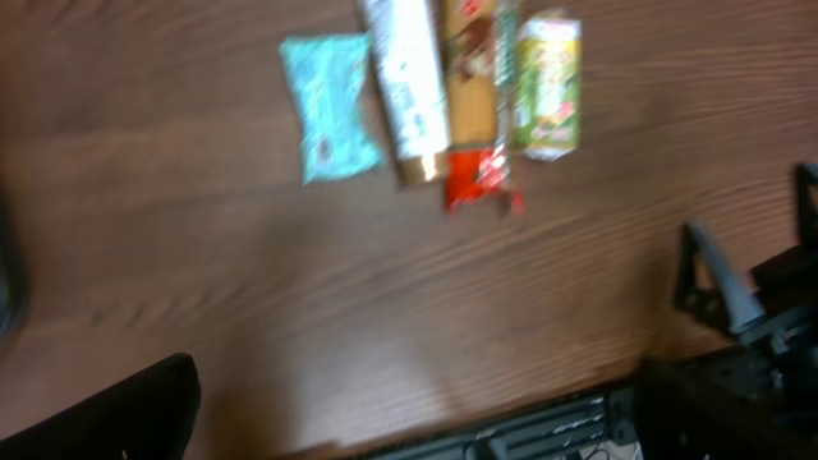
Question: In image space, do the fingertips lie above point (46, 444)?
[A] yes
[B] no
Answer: A

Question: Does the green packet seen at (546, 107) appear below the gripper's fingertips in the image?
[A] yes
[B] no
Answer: B

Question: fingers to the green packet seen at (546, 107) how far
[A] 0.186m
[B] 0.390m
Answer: B

